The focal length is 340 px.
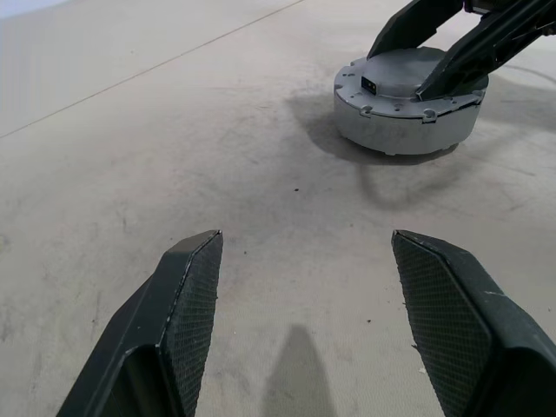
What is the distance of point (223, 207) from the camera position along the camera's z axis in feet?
0.624

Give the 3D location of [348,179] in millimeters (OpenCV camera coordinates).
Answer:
(41, -17, 200)

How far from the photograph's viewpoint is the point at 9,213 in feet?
0.666

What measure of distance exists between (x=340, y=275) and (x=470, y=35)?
5.45 inches

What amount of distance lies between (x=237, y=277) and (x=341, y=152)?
4.33 inches

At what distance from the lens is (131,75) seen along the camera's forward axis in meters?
0.339

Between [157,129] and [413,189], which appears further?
[157,129]

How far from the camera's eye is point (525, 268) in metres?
0.150

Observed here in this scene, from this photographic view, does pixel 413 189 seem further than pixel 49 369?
Yes

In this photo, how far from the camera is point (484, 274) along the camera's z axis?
71 mm

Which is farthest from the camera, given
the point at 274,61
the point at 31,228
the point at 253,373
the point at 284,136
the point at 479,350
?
the point at 274,61

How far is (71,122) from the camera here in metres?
0.277

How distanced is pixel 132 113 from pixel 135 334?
10.16 inches

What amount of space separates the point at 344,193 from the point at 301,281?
63 millimetres

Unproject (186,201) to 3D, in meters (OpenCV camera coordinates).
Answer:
(-0.053, -0.004, 0.196)

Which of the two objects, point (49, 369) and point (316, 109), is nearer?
point (49, 369)

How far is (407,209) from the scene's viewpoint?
0.589ft

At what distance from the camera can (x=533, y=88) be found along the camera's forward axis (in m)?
0.265

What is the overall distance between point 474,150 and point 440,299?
171mm

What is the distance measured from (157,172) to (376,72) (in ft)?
0.494

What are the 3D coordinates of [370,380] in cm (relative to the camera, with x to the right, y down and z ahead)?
(3.3, 6.2, 12.3)

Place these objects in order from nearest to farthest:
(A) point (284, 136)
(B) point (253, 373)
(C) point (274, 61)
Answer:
(B) point (253, 373)
(A) point (284, 136)
(C) point (274, 61)

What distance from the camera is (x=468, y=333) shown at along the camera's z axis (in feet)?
0.210
